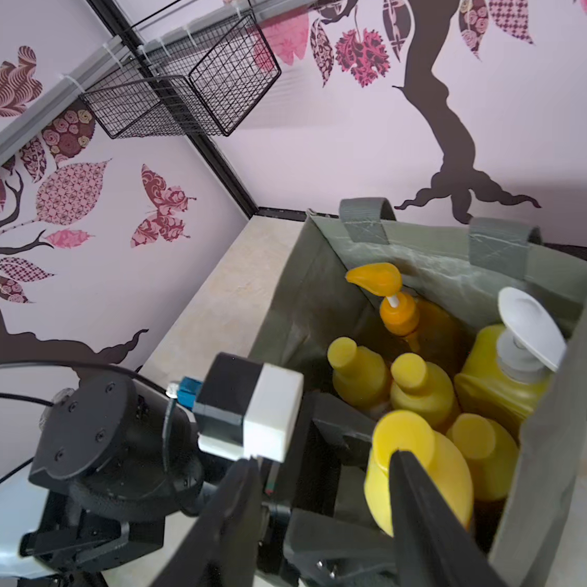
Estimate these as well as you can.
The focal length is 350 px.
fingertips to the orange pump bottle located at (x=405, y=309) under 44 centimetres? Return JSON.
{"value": true}
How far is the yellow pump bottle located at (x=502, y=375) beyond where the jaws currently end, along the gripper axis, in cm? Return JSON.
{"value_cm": 15}
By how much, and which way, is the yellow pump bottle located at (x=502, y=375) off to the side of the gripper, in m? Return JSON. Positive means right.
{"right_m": 0.14}
